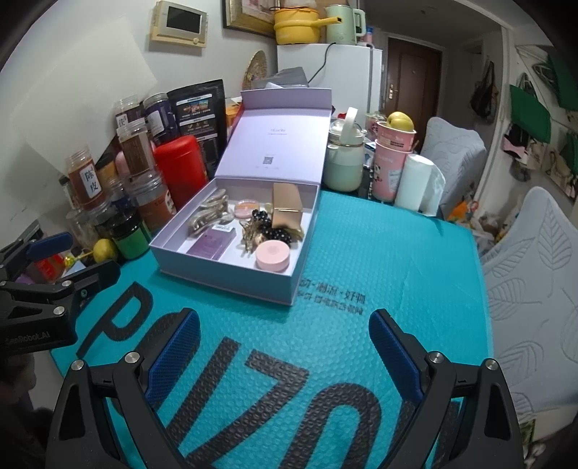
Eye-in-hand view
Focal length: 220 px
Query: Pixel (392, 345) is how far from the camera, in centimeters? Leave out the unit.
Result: 8.2
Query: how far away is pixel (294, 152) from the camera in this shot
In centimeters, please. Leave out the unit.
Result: 42.1
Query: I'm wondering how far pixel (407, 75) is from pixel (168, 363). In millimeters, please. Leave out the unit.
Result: 4047
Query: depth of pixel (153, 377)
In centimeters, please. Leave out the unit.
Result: 6.1
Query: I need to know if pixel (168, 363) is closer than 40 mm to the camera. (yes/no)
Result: No.
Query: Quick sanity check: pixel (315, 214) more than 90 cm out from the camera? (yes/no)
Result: No.
